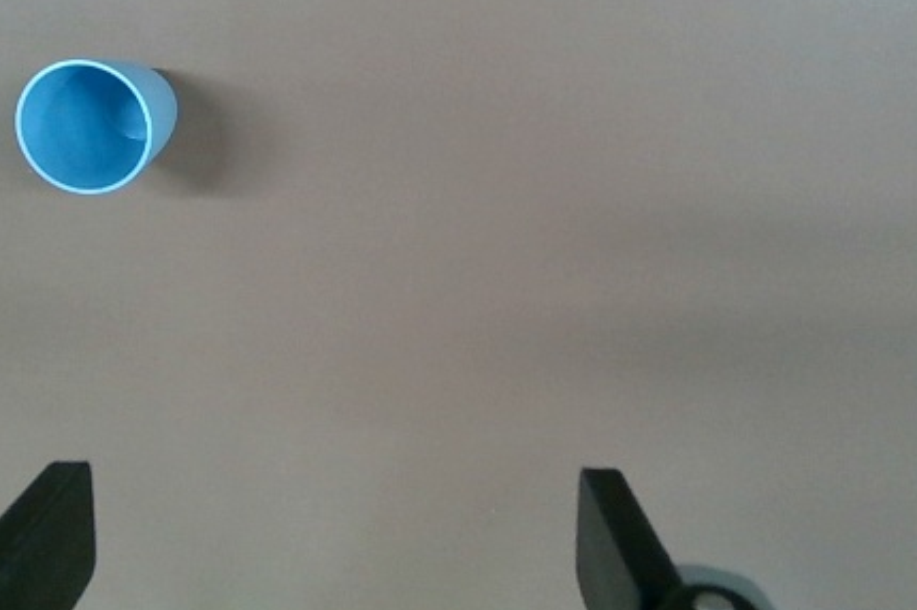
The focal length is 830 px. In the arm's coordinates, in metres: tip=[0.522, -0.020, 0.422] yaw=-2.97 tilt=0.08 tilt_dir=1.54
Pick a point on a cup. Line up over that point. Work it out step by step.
Cup: pixel (90, 118)
Spot straight below the gripper: (385, 156)
Offset right in the picture ~ -0.196 m
Offset up in the picture ~ 0.031 m
Picture right, in the arm's axes = (cos(yaw), sin(yaw)) = (cos(-2.97), sin(-2.97)) = (-0.985, -0.171)
Picture up, in the arm's axes = (-sin(yaw), cos(yaw)) = (0.171, -0.985)
Move = offset right * picture right + offset up * picture up = -0.196 * (-0.985, -0.171) + 0.031 * (0.171, -0.985) = (0.198, 0.003) m
Goal = tip + move = (0.522, -0.020) + (0.198, 0.003) = (0.720, -0.017) m
Distance to move = sqrt(0.198**2 + 0.003**2) = 0.198 m
Already lined up (within 0.02 m)? 0.198 >= 0.02, so no
